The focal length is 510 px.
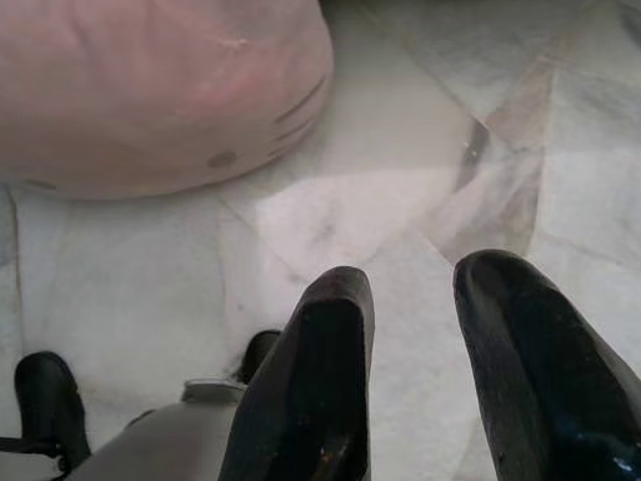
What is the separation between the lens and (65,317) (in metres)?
0.646

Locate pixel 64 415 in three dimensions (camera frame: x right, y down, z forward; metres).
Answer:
(-0.302, 0.207, 0.593)

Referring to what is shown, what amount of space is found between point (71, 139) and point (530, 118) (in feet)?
1.821

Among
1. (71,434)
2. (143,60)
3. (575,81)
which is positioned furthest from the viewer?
(575,81)

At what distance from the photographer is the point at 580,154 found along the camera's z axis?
0.662 metres

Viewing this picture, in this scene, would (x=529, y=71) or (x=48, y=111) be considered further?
(x=529, y=71)

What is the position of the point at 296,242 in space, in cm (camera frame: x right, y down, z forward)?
(-3.1, 0.3, 65.5)

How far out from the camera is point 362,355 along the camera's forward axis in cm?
6.6

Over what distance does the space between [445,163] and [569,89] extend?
0.664ft

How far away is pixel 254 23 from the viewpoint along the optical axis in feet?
1.253

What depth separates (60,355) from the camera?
0.642 m

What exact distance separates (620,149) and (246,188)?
0.507 m

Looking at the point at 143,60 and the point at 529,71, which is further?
the point at 529,71

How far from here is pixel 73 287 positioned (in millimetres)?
649

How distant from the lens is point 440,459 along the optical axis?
2.030 ft

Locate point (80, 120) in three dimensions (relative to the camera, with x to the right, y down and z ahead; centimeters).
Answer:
(-19.2, -9.6, 40.5)

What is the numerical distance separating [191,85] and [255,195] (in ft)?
0.871

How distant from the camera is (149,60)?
380mm

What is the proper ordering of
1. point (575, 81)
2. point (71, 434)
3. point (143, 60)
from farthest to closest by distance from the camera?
point (575, 81)
point (71, 434)
point (143, 60)

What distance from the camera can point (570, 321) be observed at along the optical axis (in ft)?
0.220

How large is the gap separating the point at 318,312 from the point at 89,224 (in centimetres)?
65.6

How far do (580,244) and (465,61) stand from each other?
290 mm
